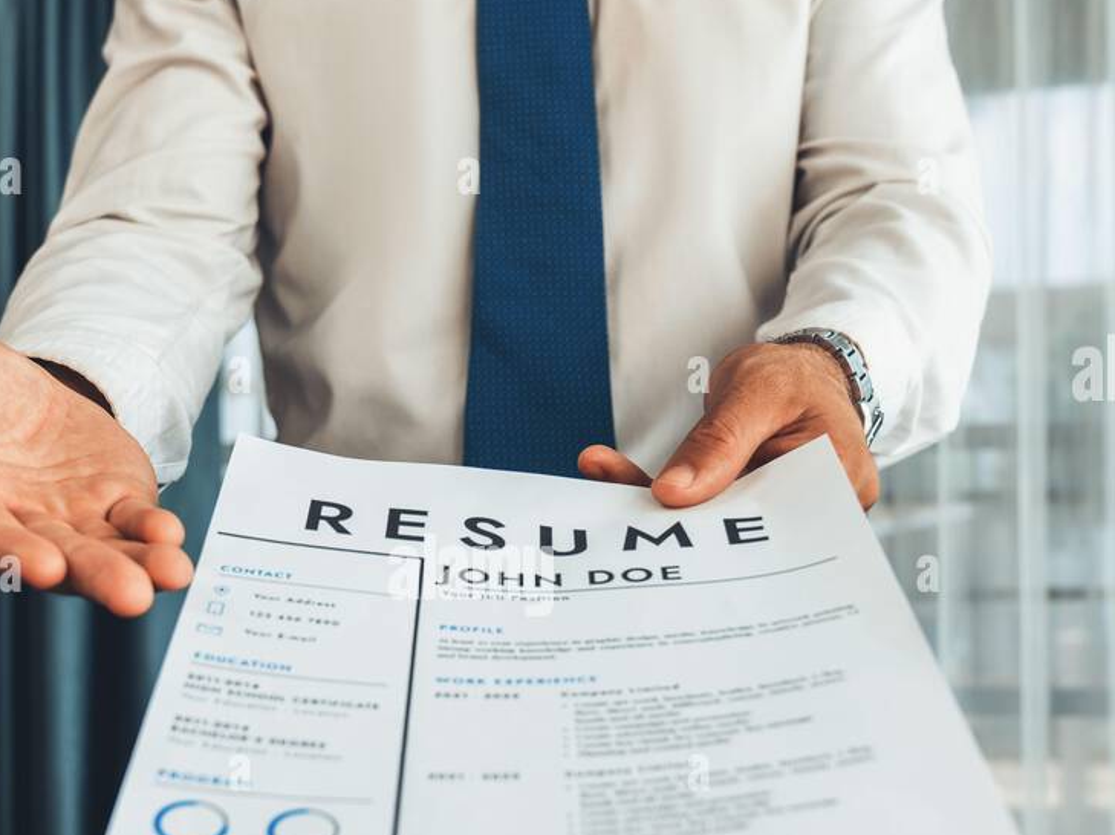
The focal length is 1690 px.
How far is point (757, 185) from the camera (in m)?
0.868
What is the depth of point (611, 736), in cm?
44.2
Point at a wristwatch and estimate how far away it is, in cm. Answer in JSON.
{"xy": [849, 370], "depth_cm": 69.7}
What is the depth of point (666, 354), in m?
0.868
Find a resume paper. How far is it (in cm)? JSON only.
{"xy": [543, 797], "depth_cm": 42.5}
